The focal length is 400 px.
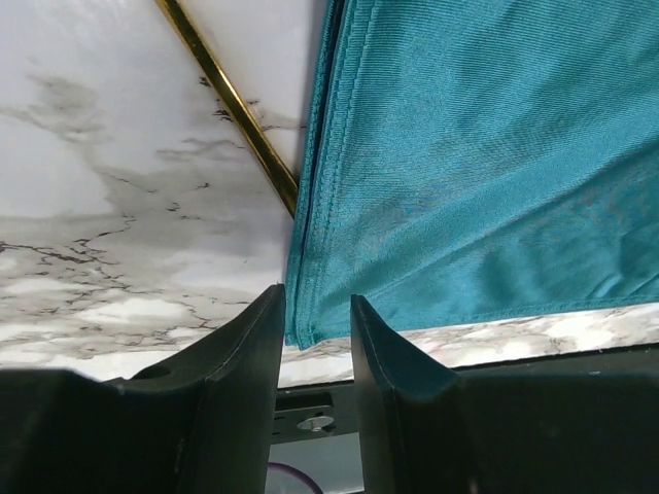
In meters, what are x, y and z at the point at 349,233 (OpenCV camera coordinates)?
(0.007, -0.007, 0.154)

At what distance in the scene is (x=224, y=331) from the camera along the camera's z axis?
0.102 meters

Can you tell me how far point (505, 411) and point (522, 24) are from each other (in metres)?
0.105

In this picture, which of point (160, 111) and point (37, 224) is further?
point (37, 224)

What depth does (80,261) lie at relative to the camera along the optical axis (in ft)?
0.468

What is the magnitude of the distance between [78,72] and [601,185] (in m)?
0.182

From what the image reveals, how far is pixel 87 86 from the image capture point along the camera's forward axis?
0.096 m

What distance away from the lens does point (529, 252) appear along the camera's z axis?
19.1 cm

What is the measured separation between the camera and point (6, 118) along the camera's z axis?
9.8cm

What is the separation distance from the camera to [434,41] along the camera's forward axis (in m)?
0.101

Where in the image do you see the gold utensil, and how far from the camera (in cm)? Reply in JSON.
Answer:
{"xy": [232, 104], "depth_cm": 10.5}

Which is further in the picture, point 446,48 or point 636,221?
point 636,221

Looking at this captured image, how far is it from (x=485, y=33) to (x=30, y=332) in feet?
0.669

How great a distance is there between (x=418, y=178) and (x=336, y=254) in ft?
0.150

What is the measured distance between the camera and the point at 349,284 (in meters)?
0.182

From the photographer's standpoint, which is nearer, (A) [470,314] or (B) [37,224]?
(B) [37,224]

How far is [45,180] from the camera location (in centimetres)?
11.4

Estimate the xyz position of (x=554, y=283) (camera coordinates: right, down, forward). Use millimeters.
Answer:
(123, 18, 222)
